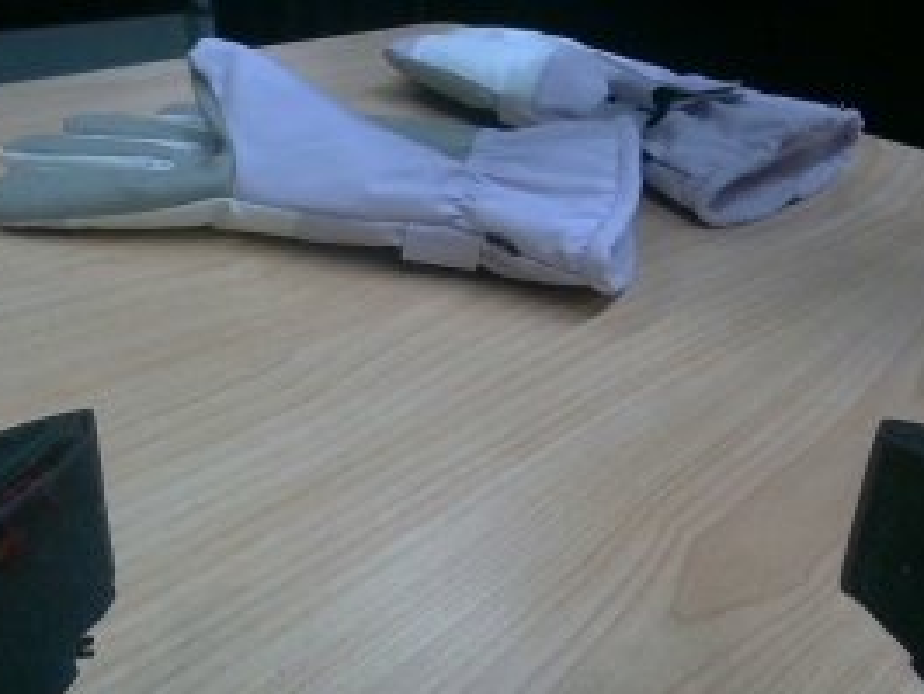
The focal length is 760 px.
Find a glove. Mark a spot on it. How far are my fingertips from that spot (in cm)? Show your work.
Where the fingertips would meet: at (471, 466), depth ≈ 11.4 cm
Glove: at (745, 147), depth ≈ 31.5 cm
Ahead = object depth − fingertip depth = 31.5 − 11.4 = 20.1 cm
Right of the fingertips ≈ 13.2 cm
Down from the fingertips ≈ -12.1 cm
Total distance = √(ahead² + right² + down²) = √(20.1² + 13.2² + (-12.1)²) = 26.9 cm
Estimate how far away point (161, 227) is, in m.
0.285
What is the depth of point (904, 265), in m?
0.292
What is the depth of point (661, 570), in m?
0.167
